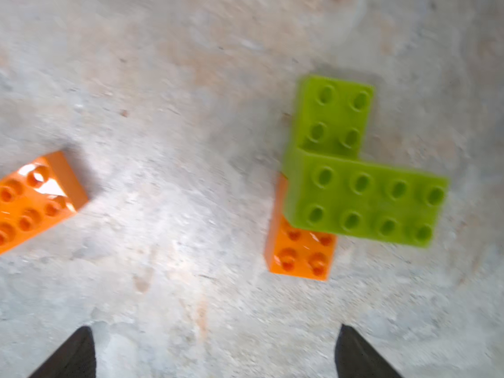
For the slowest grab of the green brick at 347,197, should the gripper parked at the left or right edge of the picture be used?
Left
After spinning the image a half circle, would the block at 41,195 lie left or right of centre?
Right
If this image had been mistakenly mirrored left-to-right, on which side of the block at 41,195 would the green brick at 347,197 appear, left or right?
Left
